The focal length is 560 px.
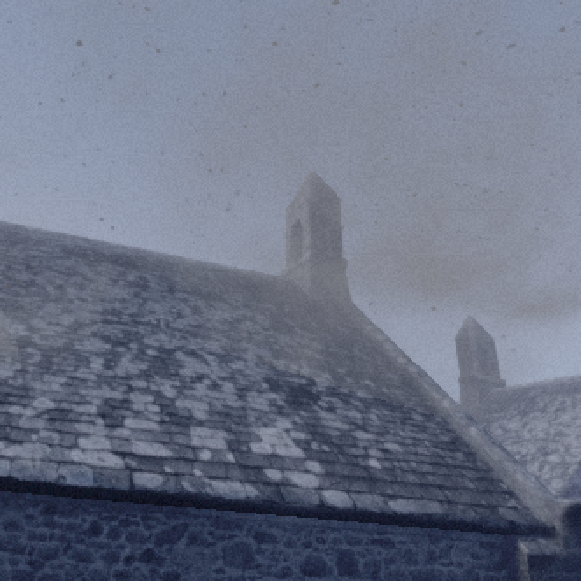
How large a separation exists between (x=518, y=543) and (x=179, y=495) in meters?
5.91

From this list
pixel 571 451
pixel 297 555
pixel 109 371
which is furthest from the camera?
pixel 571 451

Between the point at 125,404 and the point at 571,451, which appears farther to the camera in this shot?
the point at 571,451

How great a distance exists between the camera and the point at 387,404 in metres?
13.1

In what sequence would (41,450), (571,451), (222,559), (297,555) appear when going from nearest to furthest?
(41,450) → (222,559) → (297,555) → (571,451)

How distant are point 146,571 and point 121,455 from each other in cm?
149

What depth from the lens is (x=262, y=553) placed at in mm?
8954

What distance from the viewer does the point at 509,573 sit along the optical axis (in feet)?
35.8

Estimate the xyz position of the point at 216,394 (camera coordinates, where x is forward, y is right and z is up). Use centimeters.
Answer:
(1096, -148, -190)

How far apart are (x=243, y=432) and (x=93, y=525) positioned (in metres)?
3.05

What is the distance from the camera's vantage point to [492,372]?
112 ft

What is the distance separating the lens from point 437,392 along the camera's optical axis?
1408 cm

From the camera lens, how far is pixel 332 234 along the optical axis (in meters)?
18.6

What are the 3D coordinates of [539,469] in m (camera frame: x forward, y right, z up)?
(25.04, 9.11, -6.53)

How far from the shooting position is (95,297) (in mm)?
12450

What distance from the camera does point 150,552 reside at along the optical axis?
8192 mm

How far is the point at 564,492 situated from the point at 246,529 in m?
17.5

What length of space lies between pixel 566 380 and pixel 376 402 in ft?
65.2

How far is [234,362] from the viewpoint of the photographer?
40.2 feet

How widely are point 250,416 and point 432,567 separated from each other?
355cm

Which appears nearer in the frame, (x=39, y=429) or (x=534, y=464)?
(x=39, y=429)

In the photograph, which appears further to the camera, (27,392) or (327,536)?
(327,536)

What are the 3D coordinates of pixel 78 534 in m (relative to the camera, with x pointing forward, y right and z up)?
(7.79, -2.90, -3.23)
